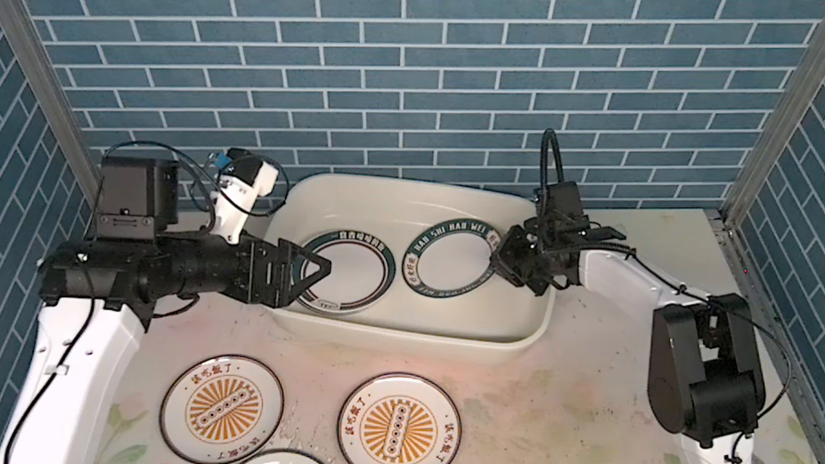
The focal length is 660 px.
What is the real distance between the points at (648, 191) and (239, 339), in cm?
79.7
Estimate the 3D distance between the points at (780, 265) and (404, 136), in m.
0.693
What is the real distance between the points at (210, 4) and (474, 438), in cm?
73.8
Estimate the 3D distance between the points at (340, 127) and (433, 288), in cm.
31.9
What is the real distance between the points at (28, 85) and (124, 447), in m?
0.575
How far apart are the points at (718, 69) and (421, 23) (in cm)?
47.9
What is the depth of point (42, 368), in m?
0.464
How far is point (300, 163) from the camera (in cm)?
119.1
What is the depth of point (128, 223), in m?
0.561
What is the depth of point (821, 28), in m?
0.987
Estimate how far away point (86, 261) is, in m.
0.511
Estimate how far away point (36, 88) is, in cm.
103.1
